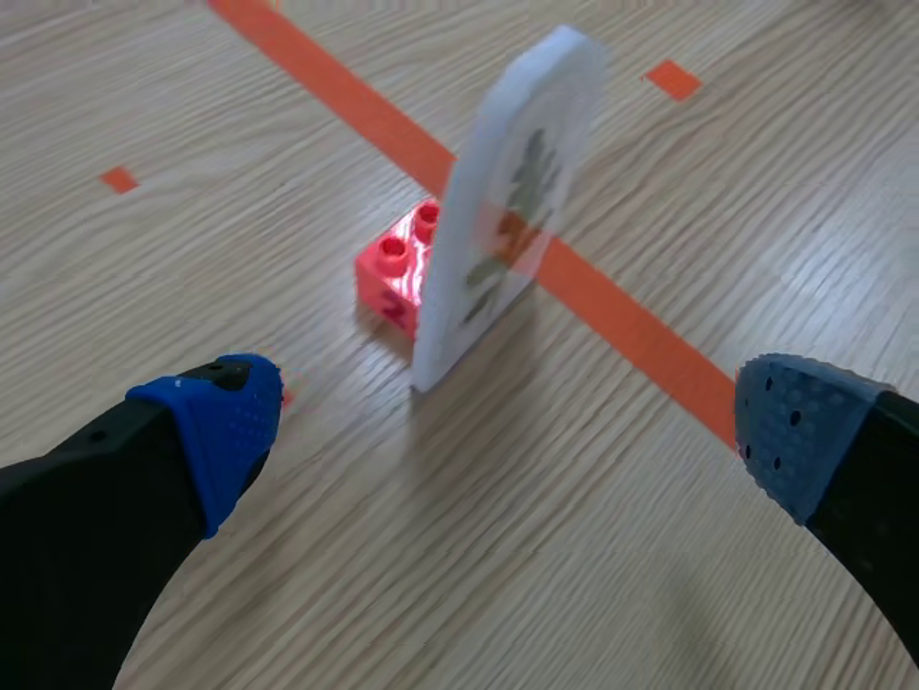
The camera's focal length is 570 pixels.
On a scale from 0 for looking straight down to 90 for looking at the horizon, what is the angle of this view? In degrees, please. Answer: 27
